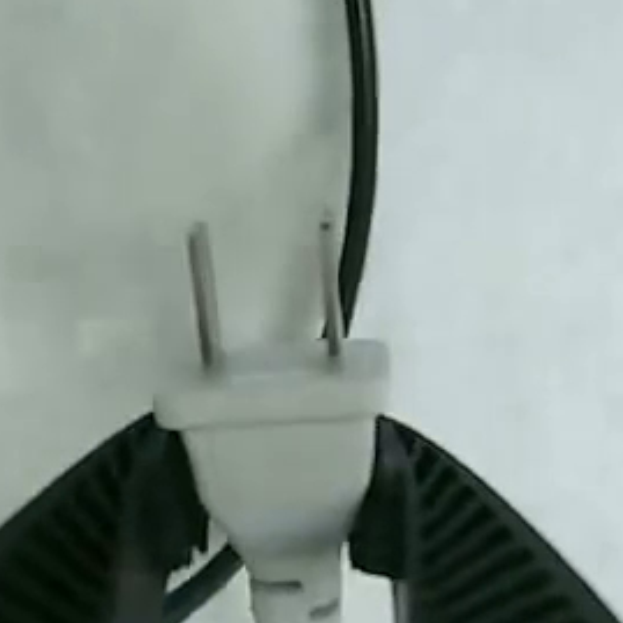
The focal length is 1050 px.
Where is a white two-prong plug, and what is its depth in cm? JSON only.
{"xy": [279, 422], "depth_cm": 11.4}
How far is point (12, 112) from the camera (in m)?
0.131
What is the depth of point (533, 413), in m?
0.143
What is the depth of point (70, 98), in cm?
13.1
